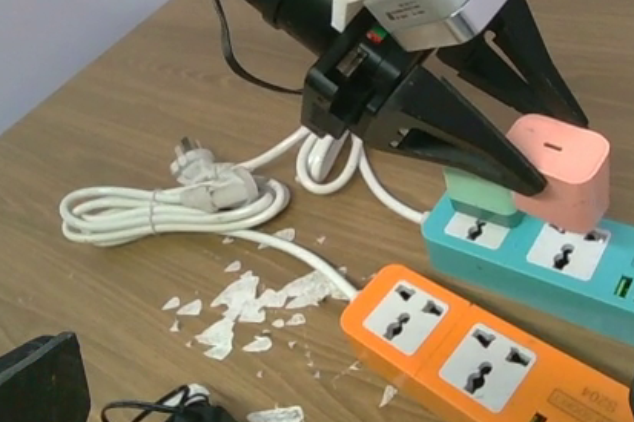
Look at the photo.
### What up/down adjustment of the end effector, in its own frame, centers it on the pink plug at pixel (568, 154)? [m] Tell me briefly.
The gripper should go 0.033 m down.

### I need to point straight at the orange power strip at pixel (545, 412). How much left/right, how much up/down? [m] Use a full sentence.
Move the gripper 0.079 m to the right and 0.134 m down.

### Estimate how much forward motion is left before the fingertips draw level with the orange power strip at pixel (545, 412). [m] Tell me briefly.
Looks like 0.109 m.

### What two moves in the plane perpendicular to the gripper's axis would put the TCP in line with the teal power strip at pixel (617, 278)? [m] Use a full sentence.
It's 0.124 m to the right and 0.105 m down in the gripper's frame.

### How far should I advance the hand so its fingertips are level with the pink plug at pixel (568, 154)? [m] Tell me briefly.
Roughly 0.152 m ahead of the tips.

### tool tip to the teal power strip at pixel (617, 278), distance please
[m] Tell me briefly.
About 0.230 m from the teal power strip at pixel (617, 278).

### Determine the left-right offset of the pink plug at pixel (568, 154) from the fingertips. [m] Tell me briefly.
Maybe 0.086 m to the right.

